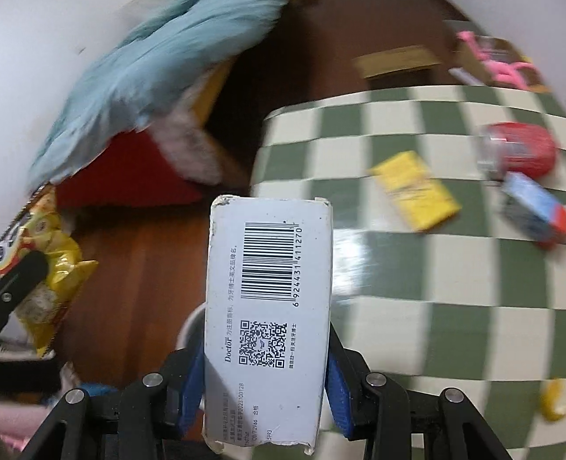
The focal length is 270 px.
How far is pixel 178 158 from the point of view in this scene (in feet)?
2.476

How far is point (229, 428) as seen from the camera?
80mm

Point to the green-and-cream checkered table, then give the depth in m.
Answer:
(420, 333), 0.226 m

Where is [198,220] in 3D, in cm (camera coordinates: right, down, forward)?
(-33.1, -4.0, 103.6)

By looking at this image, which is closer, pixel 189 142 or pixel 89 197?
pixel 189 142

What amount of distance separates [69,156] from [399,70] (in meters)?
1.205

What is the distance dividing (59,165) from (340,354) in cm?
130.1

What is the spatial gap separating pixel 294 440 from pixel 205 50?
2.681ft

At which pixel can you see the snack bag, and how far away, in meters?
(63, 273), 0.122 meters

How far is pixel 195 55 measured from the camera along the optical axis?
59.2 cm

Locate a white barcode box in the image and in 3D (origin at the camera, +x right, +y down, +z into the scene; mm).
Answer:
(270,311), at (-4, 28, 90)

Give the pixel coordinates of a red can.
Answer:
(522, 148)

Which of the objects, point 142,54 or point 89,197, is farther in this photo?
point 89,197

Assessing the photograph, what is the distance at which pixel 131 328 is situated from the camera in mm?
958

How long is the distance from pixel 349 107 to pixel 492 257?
11.61 inches

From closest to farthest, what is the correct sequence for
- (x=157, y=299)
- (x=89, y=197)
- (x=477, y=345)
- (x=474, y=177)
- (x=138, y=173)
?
(x=477, y=345)
(x=474, y=177)
(x=138, y=173)
(x=157, y=299)
(x=89, y=197)

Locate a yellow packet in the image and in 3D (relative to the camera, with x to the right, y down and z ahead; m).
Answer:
(416, 192), at (0.148, -0.044, 0.276)

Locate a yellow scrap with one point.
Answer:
(555, 402)

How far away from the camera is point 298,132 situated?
406 mm

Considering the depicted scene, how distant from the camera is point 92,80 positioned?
3.989 feet

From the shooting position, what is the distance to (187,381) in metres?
0.070

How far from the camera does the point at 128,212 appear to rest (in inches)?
51.40

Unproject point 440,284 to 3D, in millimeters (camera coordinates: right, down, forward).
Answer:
(160, 50, 238)
